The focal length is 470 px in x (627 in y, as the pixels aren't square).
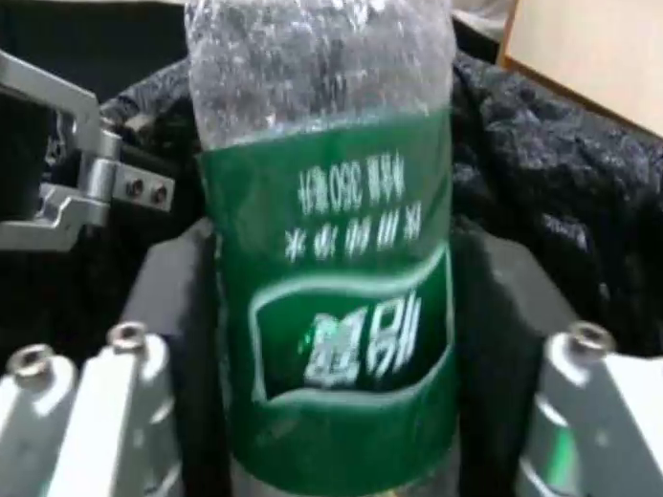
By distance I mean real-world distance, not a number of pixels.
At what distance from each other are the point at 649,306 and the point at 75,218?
18.8cm

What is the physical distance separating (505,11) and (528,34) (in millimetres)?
97

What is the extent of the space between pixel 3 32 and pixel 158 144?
1.503 feet

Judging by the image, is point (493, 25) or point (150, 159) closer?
point (150, 159)

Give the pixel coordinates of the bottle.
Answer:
(324, 214)

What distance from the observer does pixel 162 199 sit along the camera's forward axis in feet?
0.581

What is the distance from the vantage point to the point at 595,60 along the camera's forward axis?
63.5 cm

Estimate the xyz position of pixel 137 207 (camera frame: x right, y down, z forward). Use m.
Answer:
(-0.073, -0.011, 0.170)

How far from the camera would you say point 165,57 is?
1.887 feet

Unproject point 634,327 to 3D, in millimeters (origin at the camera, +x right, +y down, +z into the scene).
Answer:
(99, 20, 164)

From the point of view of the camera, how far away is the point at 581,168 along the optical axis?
16.6 centimetres

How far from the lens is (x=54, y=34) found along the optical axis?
0.511m

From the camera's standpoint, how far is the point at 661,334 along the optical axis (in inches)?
6.29

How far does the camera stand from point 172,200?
0.182 meters

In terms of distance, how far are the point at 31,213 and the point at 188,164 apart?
6.6 centimetres

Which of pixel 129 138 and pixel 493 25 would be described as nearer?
pixel 129 138

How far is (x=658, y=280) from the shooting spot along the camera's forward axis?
6.27 inches
